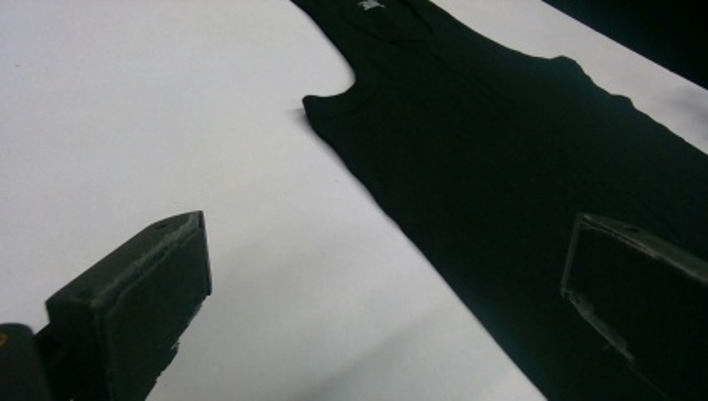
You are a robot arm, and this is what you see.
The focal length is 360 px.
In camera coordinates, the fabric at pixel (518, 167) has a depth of 26.6 cm.
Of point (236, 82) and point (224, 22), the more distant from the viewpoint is point (224, 22).
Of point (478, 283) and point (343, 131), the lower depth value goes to point (478, 283).
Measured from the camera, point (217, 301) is 15.4 cm away.
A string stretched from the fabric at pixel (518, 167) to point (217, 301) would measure 22.1 cm.
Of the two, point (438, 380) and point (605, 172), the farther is point (605, 172).
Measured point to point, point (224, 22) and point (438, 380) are 32.2 cm apart.
